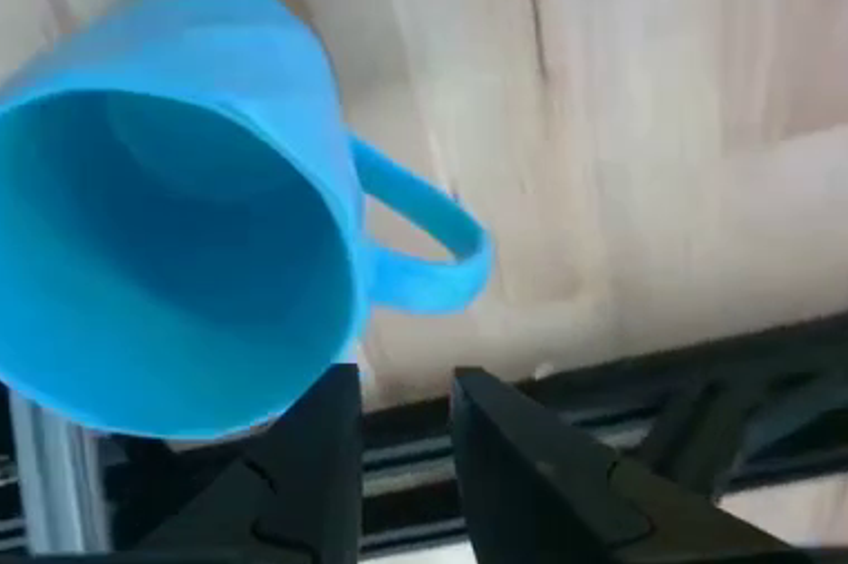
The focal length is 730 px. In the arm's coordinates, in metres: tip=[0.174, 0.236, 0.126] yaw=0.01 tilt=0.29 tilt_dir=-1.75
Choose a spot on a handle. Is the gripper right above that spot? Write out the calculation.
Handle: at (425, 286)
Where the gripper would land: (416, 61)
Offset right in the image ≈ 0.003 m
Offset up in the image ≈ -0.021 m
Image right, in the arm's axes = (cos(yaw), sin(yaw)) = (cos(0.01), sin(0.01)) = (1.000, 0.010)
Image up, in the arm's axes = (-sin(yaw), cos(yaw)) = (-0.010, 1.000)
Move = offset right × image right + offset up × image up = 0.003 × (1.000, 0.010) + (-0.021) × (-0.010, 1.000) = (0.003, -0.021) m
Goal = tip + move = (0.174, 0.236) + (0.003, -0.021) = (0.177, 0.215) m
Distance to move = √(0.003² + (-0.021)²) = 0.021 m
Lined up (within 0.02 m)? 0.021 ≥ 0.02, so no
